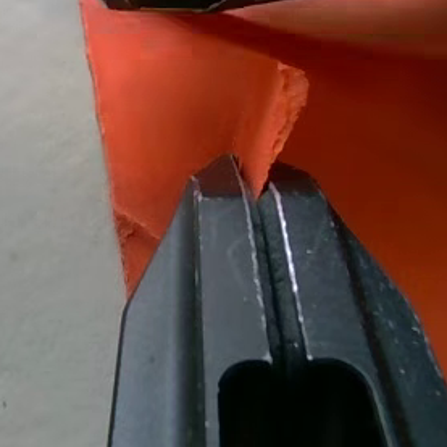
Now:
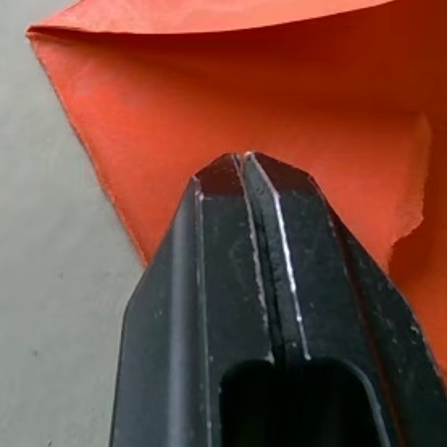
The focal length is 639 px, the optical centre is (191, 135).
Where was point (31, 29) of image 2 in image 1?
out of view
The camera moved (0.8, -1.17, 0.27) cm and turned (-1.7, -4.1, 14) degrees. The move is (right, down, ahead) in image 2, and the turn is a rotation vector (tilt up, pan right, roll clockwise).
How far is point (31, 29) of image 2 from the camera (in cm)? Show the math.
Same point in image 1: out of view, so can't triangulate
Depth: about 12.1 cm
